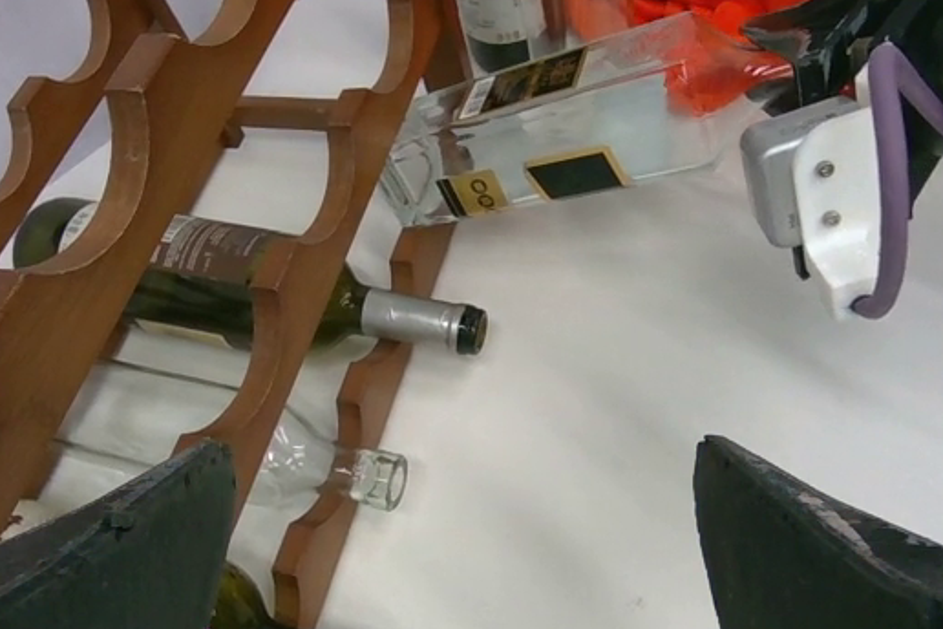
Using the wrist camera's axes, express the position of the black cap near (472, 324) relative to the wine bottle near (192, 302) as left/right, up/down and forward/back distances. Report lengths in centimeters. -> right 16.1 cm, down 1.3 cm and back 1.1 cm
Which way do we move the wine rack near (15, 326) to line it up with the gripper, right or left in the photo? -> right
would the wine rack near (15, 326) travel farther from the camera or closer to it on its way to the wine bottle near (192, 302)? -> farther
